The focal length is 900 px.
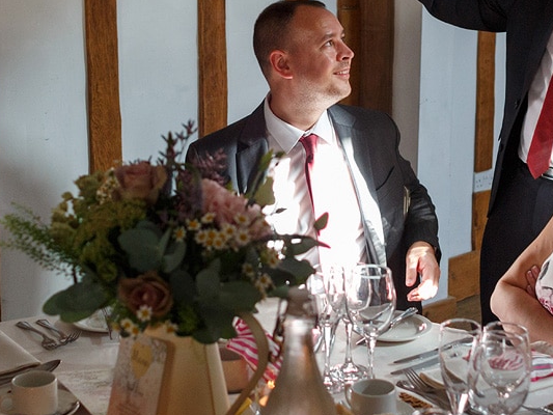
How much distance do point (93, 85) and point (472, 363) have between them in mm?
2167

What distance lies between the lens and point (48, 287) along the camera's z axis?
3292 millimetres

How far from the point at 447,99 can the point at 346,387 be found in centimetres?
258

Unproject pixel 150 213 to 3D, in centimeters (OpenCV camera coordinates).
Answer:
(-18, 1, 128)

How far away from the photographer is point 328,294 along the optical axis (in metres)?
1.66

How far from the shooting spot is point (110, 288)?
4.11ft

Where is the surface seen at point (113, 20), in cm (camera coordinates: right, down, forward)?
(-59, -68, 322)

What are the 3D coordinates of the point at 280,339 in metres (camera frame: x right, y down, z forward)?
(0.01, 0.20, 1.37)

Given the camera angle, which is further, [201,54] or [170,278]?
[201,54]

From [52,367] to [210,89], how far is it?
195 centimetres

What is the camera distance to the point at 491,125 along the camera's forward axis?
14.6ft

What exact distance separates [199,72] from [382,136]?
958mm

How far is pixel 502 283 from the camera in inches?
90.0

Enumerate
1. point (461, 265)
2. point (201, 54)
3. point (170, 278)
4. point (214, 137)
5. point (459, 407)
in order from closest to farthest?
point (170, 278), point (459, 407), point (214, 137), point (201, 54), point (461, 265)

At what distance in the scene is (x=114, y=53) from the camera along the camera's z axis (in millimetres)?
3252

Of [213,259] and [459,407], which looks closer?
[213,259]

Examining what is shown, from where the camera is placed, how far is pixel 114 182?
1.30 m

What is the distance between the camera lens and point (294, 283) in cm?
129

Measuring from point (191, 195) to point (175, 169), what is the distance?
80mm

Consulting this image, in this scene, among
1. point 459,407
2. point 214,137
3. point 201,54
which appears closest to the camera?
point 459,407

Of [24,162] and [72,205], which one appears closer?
[72,205]

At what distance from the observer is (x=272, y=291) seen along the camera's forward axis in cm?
125

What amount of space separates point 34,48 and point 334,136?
1103mm
